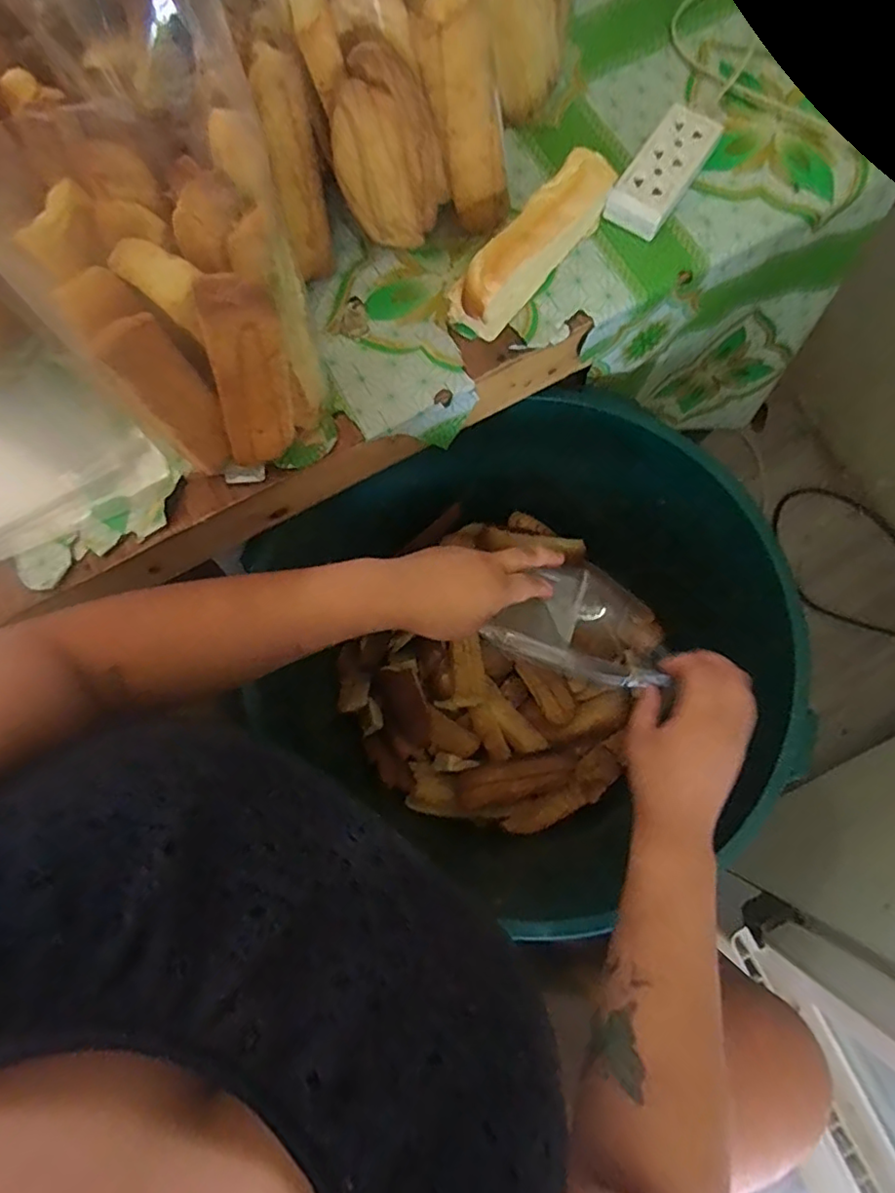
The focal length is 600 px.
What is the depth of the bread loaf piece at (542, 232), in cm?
42.6
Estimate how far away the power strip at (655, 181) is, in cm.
45.0
